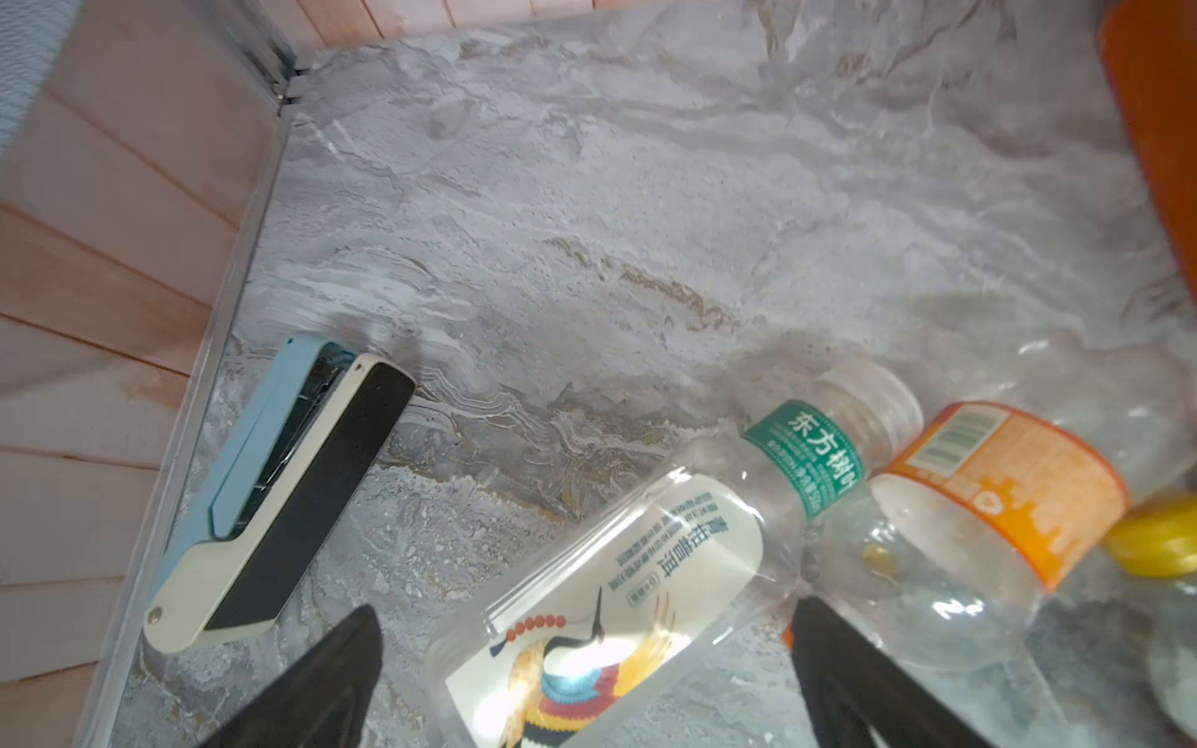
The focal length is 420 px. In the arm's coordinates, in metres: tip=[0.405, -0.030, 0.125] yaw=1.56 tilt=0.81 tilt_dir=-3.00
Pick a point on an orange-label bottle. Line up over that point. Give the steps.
Orange-label bottle: at (992, 492)
Spot straight below the gripper: (606, 599)
Error right in the image ≈ 0.127 m
Error up in the image ≈ 0.030 m
Image right, in the arm's axes = (cos(yaw), sin(yaw)) = (cos(1.56), sin(1.56)) = (0.011, 1.000)
Image up, in the arm's axes = (-sin(yaw), cos(yaw)) = (-1.000, 0.011)
Move = error right × image right + error up × image up = 0.127 × (0.011, 1.000) + 0.030 × (-1.000, 0.011) = (-0.029, 0.127) m
New position = tip + move = (0.405, -0.030) + (-0.029, 0.127) = (0.376, 0.097) m
Distance to move = √((-0.029)² + 0.127²) = 0.130 m
Already lined up (within 0.02 m)? 0.130 ≥ 0.02, so no
